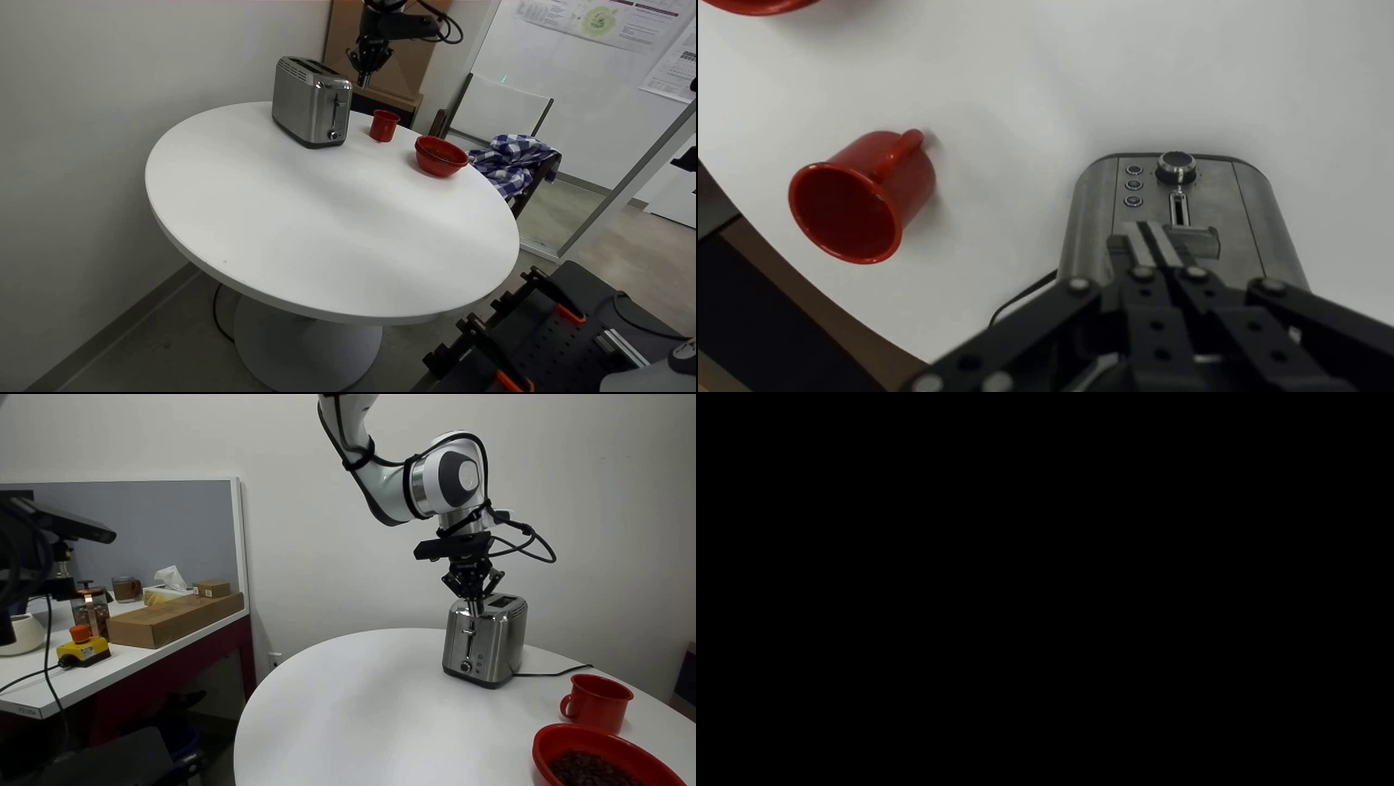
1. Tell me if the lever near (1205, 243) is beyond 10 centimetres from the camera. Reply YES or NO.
YES
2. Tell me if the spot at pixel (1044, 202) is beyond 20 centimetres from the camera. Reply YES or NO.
YES
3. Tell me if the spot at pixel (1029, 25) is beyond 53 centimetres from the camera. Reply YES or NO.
NO
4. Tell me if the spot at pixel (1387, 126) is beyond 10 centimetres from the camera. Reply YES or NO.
YES
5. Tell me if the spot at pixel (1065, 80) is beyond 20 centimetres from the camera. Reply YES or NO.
YES
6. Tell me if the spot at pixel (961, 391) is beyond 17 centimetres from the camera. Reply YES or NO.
NO
